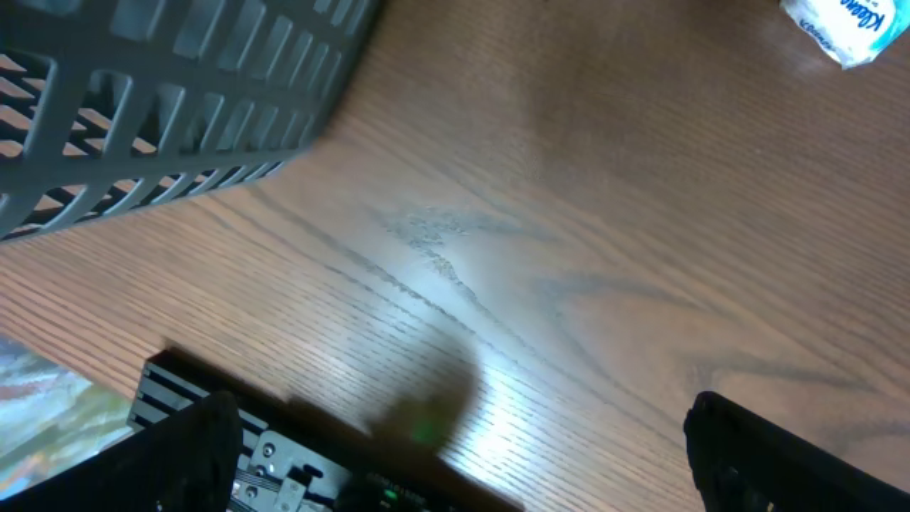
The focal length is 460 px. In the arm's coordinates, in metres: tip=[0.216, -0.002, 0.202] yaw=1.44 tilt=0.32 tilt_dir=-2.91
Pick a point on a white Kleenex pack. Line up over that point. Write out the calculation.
White Kleenex pack: at (855, 27)
Spot straight below the gripper: (494, 258)
Error right in the picture ≈ 0.181 m
Error up in the picture ≈ 0.130 m
Picture right, in the arm's axes = (cos(yaw), sin(yaw)) = (cos(1.44), sin(1.44)) = (0.130, 0.991)
Picture up, in the arm's axes = (-sin(yaw), cos(yaw)) = (-0.991, 0.130)
Move = error right × picture right + error up × picture up = 0.181 × (0.130, 0.991) + 0.130 × (-0.991, 0.130) = (-0.105, 0.196) m
Goal = tip + move = (0.216, -0.002) + (-0.105, 0.196) = (0.111, 0.194) m
Distance to move = √((-0.105)² + 0.196²) = 0.222 m
Lined up already (within 0.02 m)? 0.222 ≥ 0.02, so no
